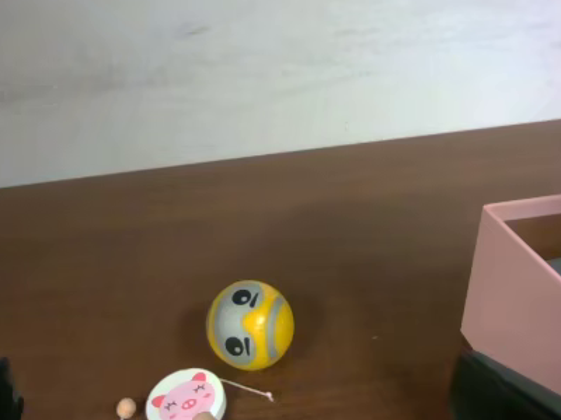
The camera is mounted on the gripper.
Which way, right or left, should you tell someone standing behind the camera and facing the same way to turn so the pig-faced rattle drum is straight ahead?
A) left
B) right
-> A
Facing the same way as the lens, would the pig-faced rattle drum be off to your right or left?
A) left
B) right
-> A
